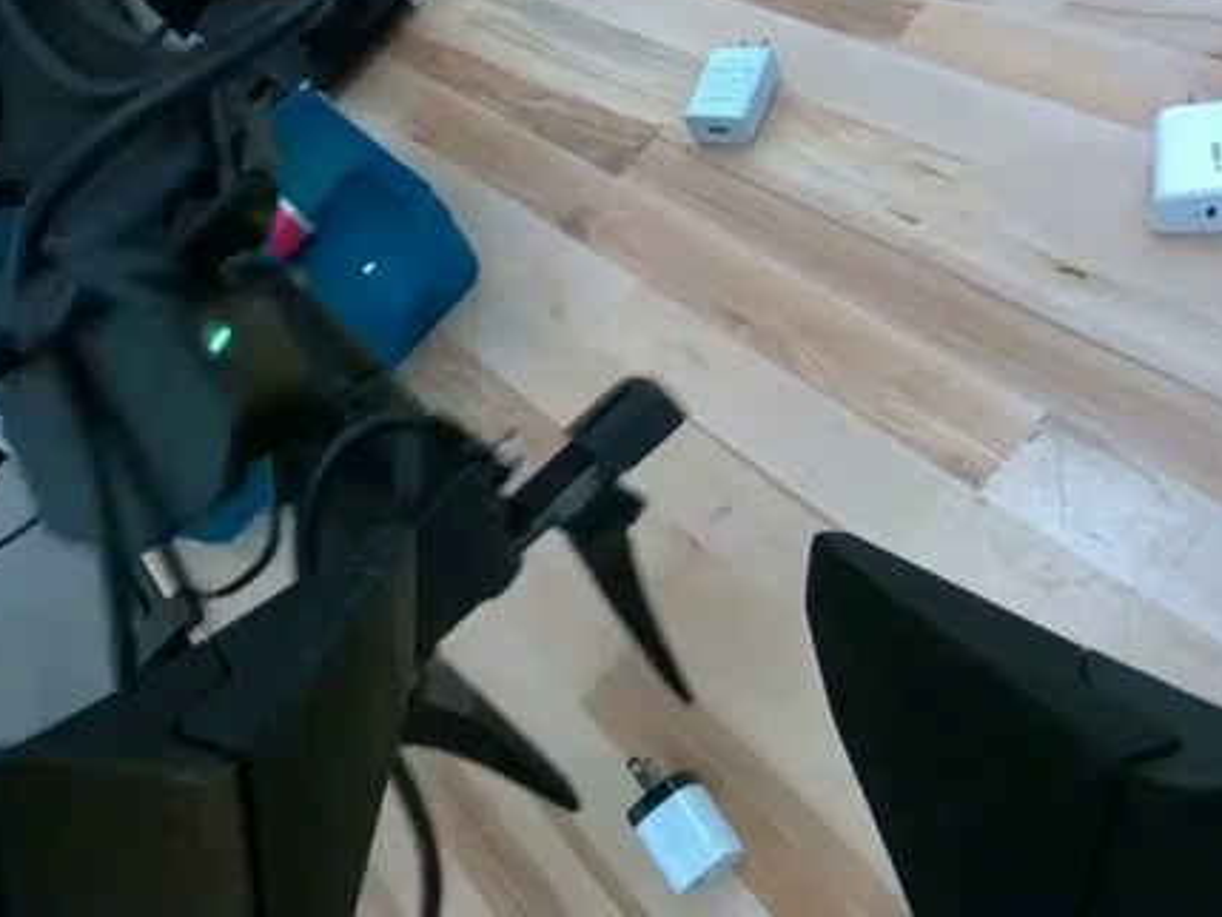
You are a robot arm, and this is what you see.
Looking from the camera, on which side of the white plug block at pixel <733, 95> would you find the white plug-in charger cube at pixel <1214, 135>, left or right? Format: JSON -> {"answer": "right"}
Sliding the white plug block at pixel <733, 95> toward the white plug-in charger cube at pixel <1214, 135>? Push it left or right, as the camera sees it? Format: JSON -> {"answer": "right"}
